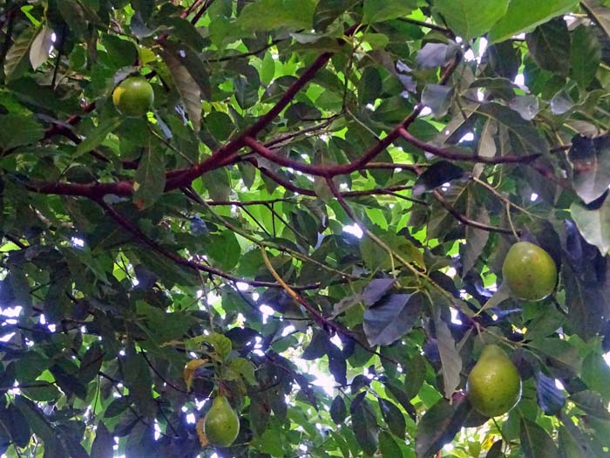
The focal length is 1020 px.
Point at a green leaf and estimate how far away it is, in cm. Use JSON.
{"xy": [474, 234], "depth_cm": 182.3}
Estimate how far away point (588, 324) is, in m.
1.738
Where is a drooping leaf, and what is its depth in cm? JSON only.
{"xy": [448, 358], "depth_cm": 163.7}
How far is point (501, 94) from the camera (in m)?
1.599
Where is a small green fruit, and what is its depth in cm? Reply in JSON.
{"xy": [493, 383], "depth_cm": 163.9}
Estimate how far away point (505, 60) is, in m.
1.728
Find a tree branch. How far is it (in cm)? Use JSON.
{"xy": [182, 259], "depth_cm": 206.9}
